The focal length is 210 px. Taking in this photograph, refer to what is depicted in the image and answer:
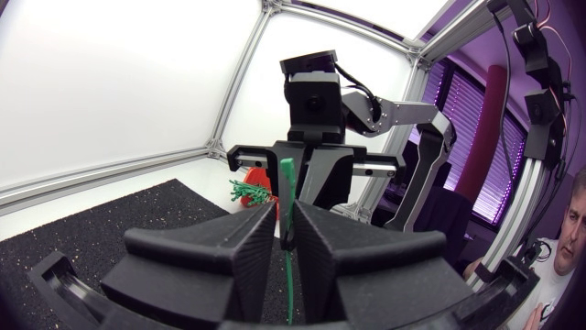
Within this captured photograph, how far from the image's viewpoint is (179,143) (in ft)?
2.364

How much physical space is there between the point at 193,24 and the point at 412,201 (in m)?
0.744

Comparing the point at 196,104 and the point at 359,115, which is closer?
the point at 359,115

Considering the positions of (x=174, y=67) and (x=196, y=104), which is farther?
(x=196, y=104)

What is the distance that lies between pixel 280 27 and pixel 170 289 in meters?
0.993

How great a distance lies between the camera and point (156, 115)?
1.789 feet

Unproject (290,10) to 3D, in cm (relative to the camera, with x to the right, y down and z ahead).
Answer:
(2.8, -63.1, 79.2)

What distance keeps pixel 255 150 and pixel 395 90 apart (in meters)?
0.778

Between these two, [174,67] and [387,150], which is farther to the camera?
[387,150]

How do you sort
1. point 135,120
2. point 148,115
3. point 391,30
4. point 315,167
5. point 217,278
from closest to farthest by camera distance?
point 217,278 < point 315,167 < point 135,120 < point 148,115 < point 391,30

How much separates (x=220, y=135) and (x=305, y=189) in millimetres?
850

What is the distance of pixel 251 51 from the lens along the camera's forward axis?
84.3cm

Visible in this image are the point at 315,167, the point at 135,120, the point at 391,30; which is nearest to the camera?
the point at 315,167

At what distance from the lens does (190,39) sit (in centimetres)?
53.5

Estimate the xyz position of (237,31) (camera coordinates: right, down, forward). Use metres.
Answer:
(-0.191, -0.481, 0.735)

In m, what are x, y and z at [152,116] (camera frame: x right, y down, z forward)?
(-0.399, -0.099, 0.531)

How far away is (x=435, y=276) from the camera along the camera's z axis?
29 mm

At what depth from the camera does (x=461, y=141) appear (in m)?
2.023

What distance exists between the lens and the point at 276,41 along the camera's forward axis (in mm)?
843

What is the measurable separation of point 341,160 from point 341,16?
90.0cm

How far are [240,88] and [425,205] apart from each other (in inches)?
42.28

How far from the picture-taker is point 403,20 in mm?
551

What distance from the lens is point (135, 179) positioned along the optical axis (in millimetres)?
476
